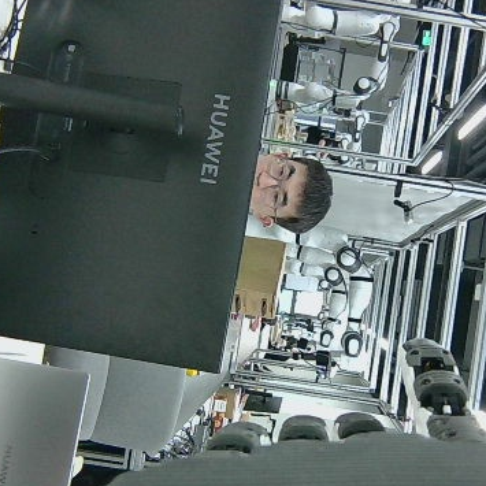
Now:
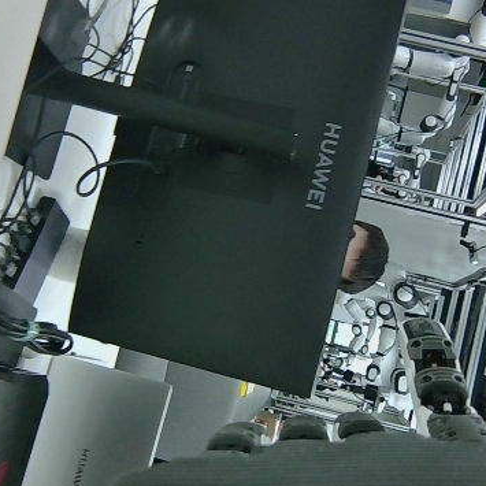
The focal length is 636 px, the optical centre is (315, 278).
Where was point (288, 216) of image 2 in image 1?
[183, 194]
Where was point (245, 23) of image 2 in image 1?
out of view
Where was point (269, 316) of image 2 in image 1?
[173, 296]
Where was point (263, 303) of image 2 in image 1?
[166, 282]
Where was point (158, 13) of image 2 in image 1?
out of view
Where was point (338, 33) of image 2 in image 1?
[220, 2]
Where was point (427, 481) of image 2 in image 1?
on the gripper
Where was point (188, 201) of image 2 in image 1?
[81, 186]
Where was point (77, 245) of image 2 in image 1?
out of view
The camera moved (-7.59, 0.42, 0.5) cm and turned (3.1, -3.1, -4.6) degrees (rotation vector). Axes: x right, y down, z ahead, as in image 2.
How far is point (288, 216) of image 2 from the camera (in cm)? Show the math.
In image 1: (183, 194)
Lens distortion: small
With the camera's turn undone = (183, 194) rotated by (-3.1, 3.1, 4.6) degrees = (225, 221)
Shift in x = 225 − 288 = -63 px
Pixels from centre = 225 − 315 = -90 px
Depth = (focal length × move right − pixels from centre × move ahead) ÷ shift = (636 × (-7.59) − (-90) × 0.5) ÷ (-63) = (-4827.24 − (-45)) ÷ (-63) = -4782.24 ÷ (-63) = 75.9 cm
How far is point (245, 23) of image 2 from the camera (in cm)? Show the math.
In image 1: out of view, so can't triangulate
Depth ≈ 80.3 cm
